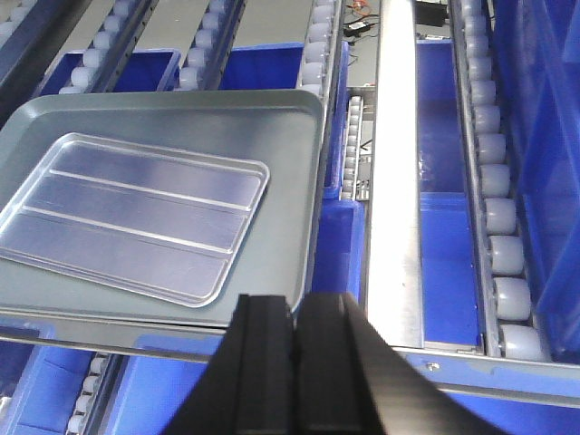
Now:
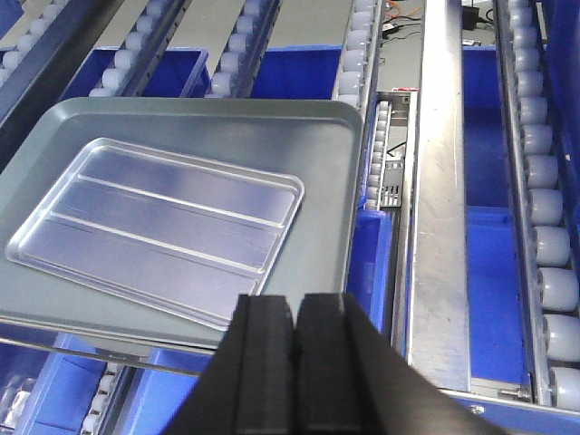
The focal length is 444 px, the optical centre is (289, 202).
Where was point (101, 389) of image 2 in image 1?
[84, 390]
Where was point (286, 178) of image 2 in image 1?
[252, 163]
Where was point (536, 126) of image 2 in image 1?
[486, 107]
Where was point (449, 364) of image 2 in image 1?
[405, 324]
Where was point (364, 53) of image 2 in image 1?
[326, 44]
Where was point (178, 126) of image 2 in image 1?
[147, 119]
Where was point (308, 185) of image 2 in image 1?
[273, 169]
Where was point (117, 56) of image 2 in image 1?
[86, 56]
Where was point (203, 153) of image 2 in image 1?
[172, 144]
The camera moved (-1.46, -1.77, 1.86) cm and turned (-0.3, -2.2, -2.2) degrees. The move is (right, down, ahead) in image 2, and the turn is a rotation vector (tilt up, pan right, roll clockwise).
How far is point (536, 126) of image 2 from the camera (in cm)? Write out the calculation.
Same point in image 1: (486, 107)
Lens distortion: small
With the camera's turn undone = (486, 107) rotated by (0.3, 2.2, 2.2) degrees = (511, 111)
Parallax in x = 511 − 536 = -25 px
Pixels from centre = 511 − 289 = 222 px
Depth = (focal length × move right − pixels from centre × move ahead) ÷ parallax = (444 × (-1.46) − 222 × 1.86) ÷ (-25) = (-648.24 − 412.92) ÷ (-25) = -1061.16 ÷ (-25) = 42.4 cm
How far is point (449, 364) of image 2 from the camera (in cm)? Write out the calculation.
Same point in image 1: (405, 324)
Lens distortion: small
With the camera's turn undone = (405, 324) rotated by (0.3, 2.2, 2.2) degrees = (418, 328)
Parallax in y = 328 − 364 = -36 px
Pixels from centre = 328 − 202 = 126 px
Depth = (focal length × move down − pixels from centre × move ahead) ÷ parallax = (444 × (-1.77) − 126 × 1.86) ÷ (-36) = (-785.88 − 234.36) ÷ (-36) = -1020.24 ÷ (-36) = 28.3 cm
